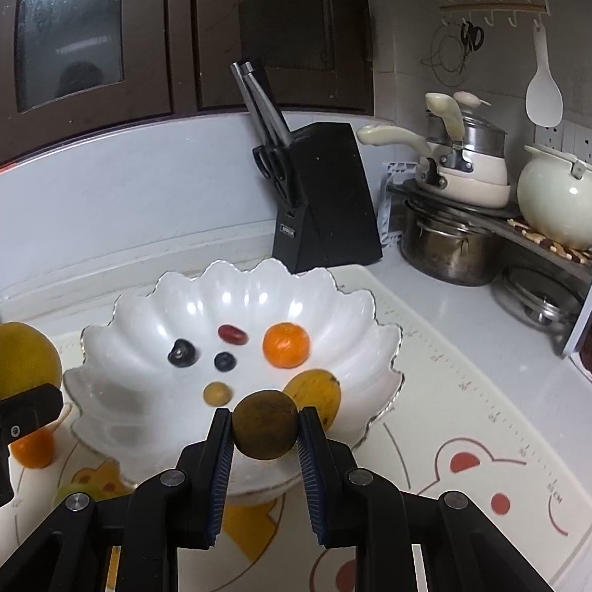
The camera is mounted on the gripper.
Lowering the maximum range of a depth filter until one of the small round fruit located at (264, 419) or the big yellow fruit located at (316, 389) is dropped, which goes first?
The big yellow fruit.
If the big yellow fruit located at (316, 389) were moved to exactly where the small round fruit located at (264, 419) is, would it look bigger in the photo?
Yes.
